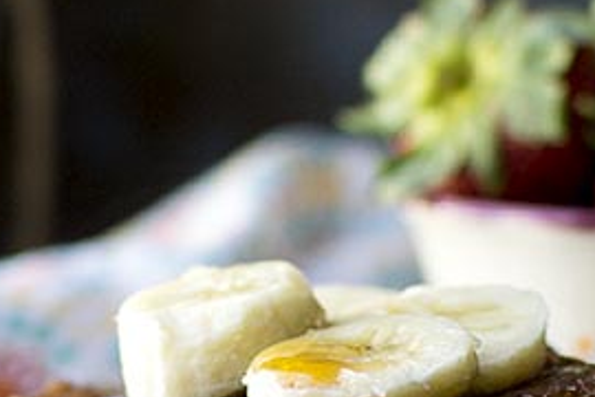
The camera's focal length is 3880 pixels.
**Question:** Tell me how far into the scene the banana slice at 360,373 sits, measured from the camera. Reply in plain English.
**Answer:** The distance from the camera to the banana slice at 360,373 is 58.8 cm.

